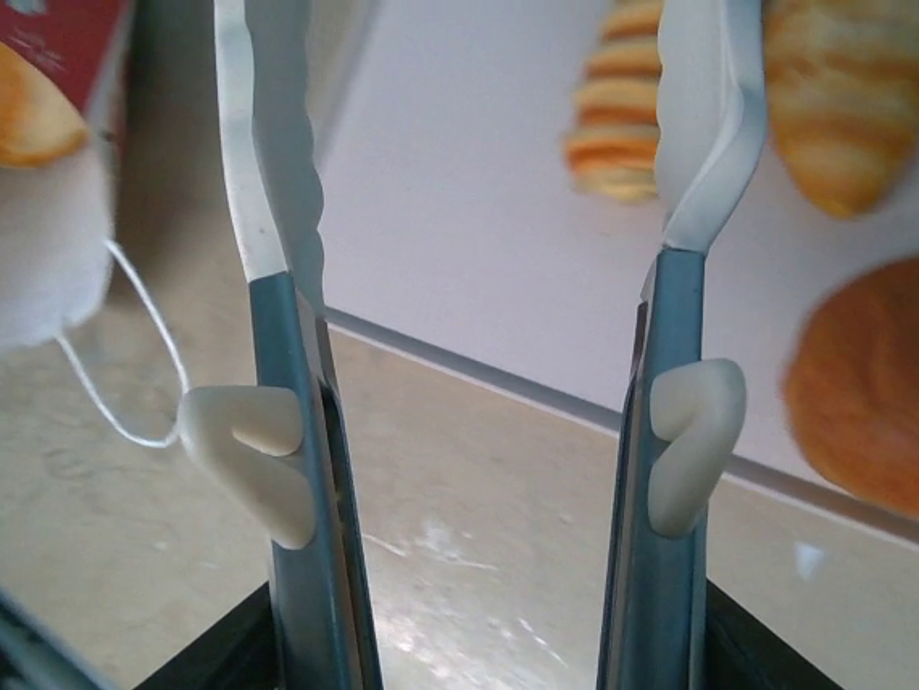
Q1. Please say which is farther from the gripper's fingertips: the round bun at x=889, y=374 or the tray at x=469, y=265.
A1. the tray

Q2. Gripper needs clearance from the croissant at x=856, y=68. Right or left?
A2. left

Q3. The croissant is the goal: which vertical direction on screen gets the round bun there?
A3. up

